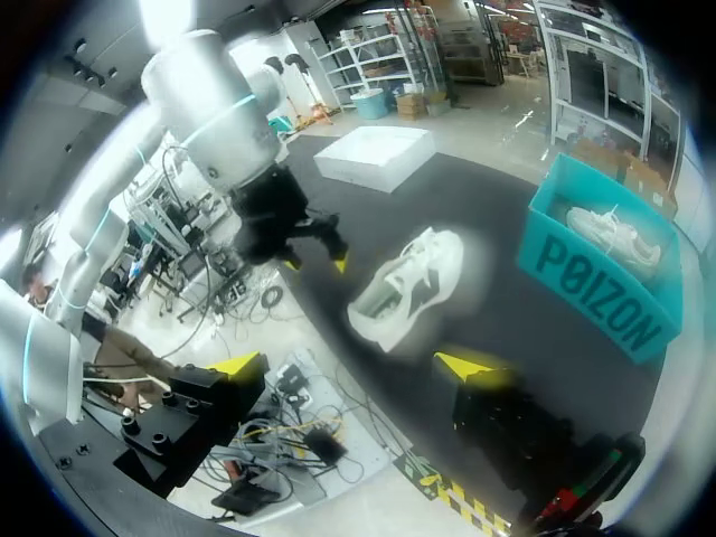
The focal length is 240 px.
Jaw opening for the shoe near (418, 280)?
116 mm
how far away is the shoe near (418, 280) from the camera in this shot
402 mm
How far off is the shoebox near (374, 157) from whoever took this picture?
687 mm
